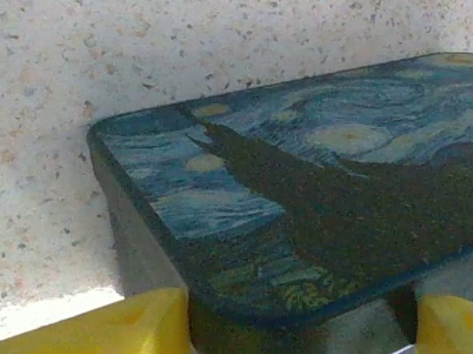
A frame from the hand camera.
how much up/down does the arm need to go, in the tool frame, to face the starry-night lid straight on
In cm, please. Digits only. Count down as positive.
-0.6
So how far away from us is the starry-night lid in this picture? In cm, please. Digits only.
11.8
